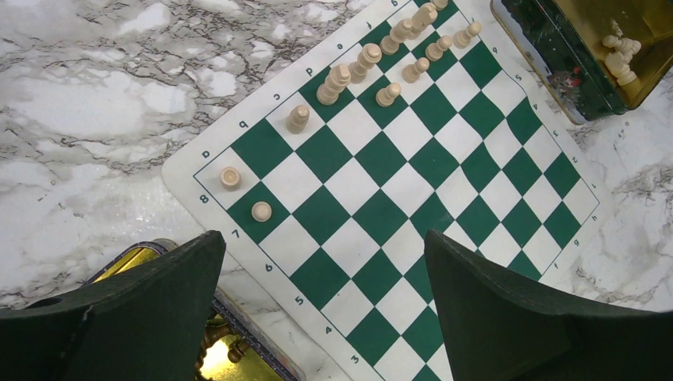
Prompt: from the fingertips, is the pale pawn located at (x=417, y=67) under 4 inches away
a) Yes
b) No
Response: b)

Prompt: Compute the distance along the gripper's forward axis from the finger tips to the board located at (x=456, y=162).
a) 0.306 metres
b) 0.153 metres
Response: b)

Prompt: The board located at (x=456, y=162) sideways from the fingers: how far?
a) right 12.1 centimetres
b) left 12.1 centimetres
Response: a)

